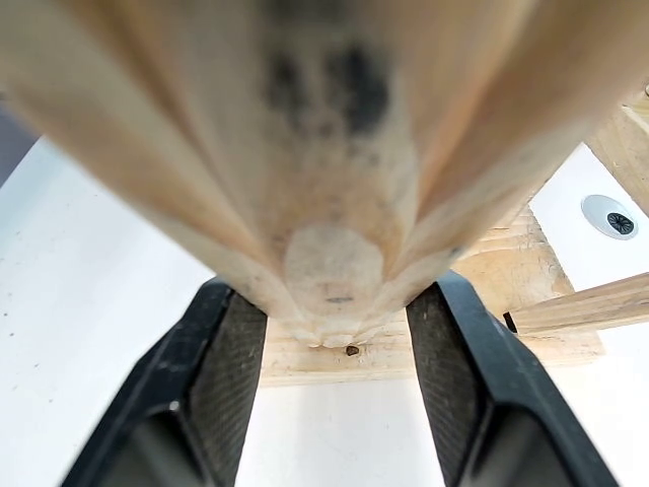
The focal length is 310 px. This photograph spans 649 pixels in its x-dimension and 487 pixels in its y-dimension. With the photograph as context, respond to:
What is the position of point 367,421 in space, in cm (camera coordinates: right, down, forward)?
(2.2, 9.9, 18.3)

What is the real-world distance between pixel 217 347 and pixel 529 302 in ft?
0.728

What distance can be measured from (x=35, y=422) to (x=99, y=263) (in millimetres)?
102

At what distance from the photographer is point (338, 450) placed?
174 mm

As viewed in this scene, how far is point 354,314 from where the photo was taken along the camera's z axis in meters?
0.076

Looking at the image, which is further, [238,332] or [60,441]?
[60,441]

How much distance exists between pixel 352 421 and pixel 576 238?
24.3cm

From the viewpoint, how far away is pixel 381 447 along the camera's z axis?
177mm

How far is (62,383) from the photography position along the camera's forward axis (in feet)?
0.596

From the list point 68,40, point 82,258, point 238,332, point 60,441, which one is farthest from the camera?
point 82,258

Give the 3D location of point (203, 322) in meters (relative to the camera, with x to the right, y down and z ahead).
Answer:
(-0.026, 0.014, 0.063)

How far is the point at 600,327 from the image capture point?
146mm

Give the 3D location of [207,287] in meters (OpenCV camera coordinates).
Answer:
(-0.029, 0.008, 0.072)

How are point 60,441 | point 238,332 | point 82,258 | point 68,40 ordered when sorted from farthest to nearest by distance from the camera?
1. point 82,258
2. point 60,441
3. point 238,332
4. point 68,40

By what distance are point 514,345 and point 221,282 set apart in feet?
0.206

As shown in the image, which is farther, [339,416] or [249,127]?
[339,416]

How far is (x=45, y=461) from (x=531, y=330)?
0.939 feet

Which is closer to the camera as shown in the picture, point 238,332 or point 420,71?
point 420,71

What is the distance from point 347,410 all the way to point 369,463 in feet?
0.094

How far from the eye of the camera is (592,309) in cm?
14.6

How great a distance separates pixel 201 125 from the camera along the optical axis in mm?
37

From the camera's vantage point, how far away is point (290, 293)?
6.6cm

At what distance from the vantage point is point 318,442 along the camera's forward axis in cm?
17.5
